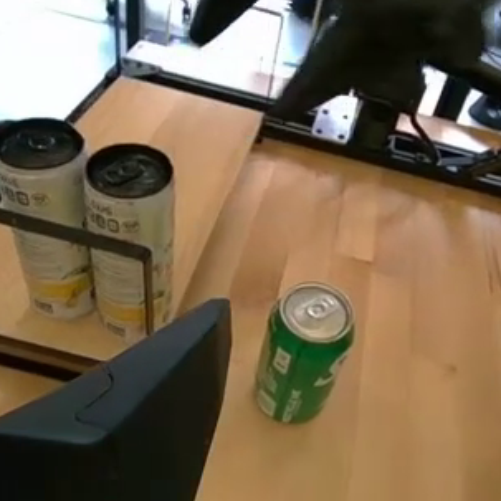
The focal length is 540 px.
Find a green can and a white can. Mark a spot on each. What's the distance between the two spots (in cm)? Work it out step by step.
Green can: at (306, 343), depth ≈ 36.9 cm
White can: at (35, 144), depth ≈ 33.7 cm
Difference across the image ≈ 21.6 cm
Depth difference = 36.9 − 33.7 = 3.2 cm
Total distance = √(difference across the image² + depth difference²) = √(21.6² + 3.2²) = 21.8 cm
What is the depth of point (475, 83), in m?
0.944
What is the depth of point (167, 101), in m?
0.679
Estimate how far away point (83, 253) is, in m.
0.387
